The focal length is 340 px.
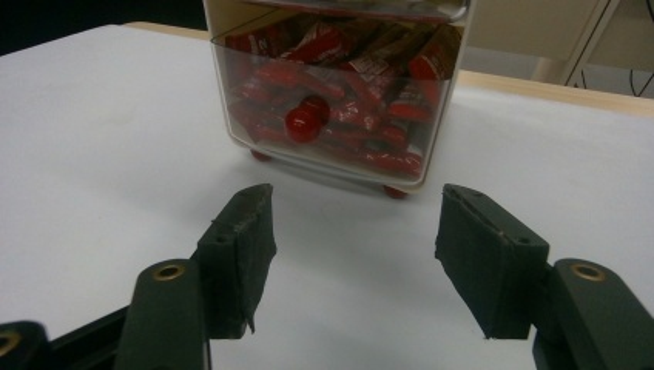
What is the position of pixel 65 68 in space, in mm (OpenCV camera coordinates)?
(-272, -121, 347)

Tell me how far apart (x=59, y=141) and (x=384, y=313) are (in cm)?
26.1

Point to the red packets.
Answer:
(326, 47)

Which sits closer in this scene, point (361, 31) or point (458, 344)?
point (458, 344)

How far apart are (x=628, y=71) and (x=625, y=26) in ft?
1.600

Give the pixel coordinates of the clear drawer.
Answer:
[332, 116]

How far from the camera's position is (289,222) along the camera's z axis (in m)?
0.188

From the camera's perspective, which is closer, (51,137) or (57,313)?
(57,313)

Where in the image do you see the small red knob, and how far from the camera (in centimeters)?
(306,121), 15.6 centimeters

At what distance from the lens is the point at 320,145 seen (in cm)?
18.6

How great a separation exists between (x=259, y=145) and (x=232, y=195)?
0.035 meters

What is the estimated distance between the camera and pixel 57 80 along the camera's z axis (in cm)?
32.4

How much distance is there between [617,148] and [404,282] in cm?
21.3

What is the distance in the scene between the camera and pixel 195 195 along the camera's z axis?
0.673 feet

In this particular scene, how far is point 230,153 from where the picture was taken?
23.8 cm

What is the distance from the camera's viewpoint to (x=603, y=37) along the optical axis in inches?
48.01

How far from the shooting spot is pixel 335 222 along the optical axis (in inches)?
7.41

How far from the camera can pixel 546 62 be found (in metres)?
1.565

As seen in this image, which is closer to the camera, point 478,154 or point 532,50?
point 478,154

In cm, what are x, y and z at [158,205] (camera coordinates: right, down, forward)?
(-10.0, 1.2, 19.8)
